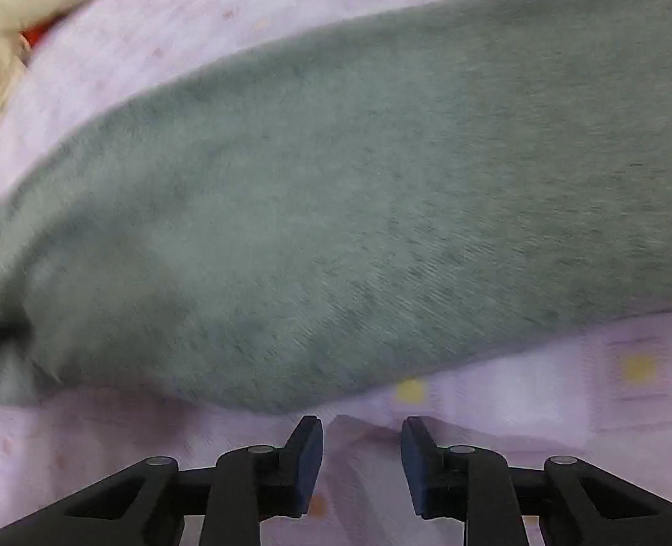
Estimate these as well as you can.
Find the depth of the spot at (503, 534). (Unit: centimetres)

about 5.9 cm

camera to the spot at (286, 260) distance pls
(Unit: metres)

about 0.164 m

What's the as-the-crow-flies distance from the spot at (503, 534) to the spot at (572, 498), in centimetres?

about 1.7 cm

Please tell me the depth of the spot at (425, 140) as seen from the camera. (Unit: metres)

about 0.164 m

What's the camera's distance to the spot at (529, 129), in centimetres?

about 14.9 cm

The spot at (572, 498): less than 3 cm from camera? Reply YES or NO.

NO

